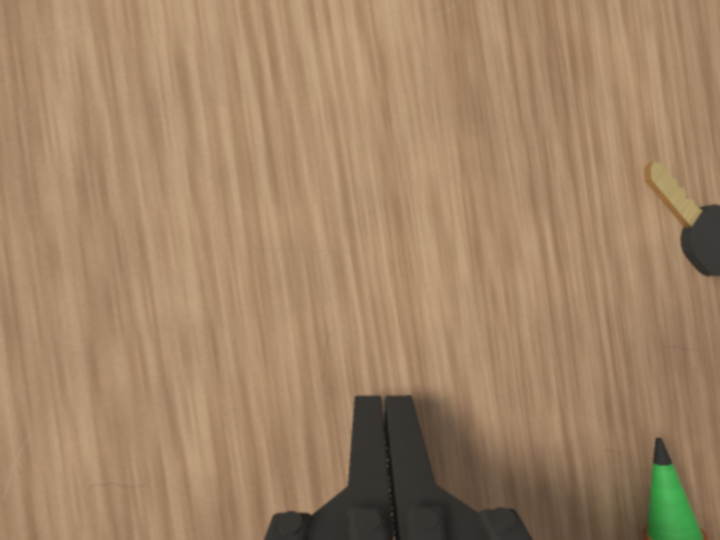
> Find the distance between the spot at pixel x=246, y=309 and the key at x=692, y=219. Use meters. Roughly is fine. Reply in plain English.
The real-world distance between the spot at pixel x=246, y=309 and the key at x=692, y=219 is approximately 0.15m.
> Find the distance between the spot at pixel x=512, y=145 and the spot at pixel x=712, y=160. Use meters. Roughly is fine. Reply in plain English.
The real-world distance between the spot at pixel x=512, y=145 and the spot at pixel x=712, y=160 is approximately 0.08m.
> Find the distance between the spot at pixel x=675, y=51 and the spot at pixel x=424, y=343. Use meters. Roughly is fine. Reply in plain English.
The real-world distance between the spot at pixel x=675, y=51 and the spot at pixel x=424, y=343 is approximately 0.14m.
